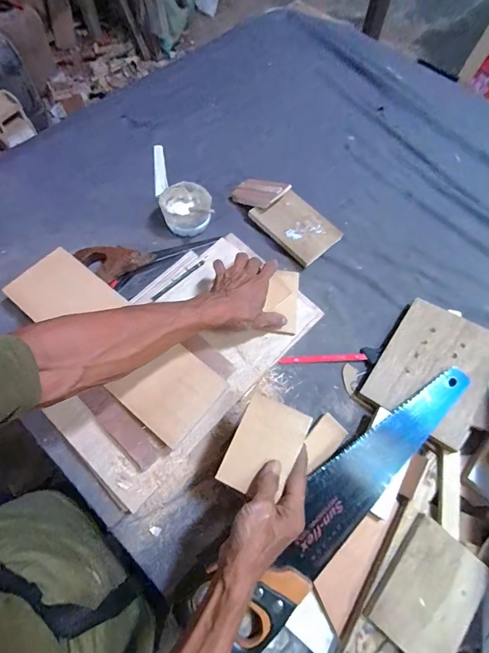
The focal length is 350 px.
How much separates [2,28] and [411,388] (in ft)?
8.36

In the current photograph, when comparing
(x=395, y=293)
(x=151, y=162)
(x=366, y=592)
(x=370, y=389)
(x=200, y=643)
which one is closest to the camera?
(x=200, y=643)

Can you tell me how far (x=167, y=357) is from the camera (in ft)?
1.67

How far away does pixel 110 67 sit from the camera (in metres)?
2.25

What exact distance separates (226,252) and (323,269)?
18.3 cm

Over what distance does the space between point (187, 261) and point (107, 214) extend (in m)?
0.23

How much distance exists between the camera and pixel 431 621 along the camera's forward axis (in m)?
0.41

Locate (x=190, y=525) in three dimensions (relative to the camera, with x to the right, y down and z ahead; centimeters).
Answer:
(-7.5, 27.4, 47.6)

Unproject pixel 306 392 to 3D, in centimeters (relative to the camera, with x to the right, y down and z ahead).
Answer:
(10.0, 10.7, 56.0)

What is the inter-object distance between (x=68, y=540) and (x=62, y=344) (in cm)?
28.6

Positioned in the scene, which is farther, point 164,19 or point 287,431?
point 164,19

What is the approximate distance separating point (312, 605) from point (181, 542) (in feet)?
0.62

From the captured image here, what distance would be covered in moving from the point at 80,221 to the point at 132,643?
2.264 ft

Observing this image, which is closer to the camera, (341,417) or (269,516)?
(269,516)

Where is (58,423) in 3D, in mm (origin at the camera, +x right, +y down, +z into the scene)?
(-265, 138, 491)

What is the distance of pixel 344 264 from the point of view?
0.66m

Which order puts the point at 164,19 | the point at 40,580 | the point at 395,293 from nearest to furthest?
the point at 40,580
the point at 395,293
the point at 164,19

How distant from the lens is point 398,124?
0.83 metres

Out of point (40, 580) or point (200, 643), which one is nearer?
point (200, 643)

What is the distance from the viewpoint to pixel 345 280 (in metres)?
0.65

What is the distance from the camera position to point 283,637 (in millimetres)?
434

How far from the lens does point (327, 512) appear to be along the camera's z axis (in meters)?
0.46

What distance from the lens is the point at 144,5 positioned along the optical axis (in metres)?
2.13
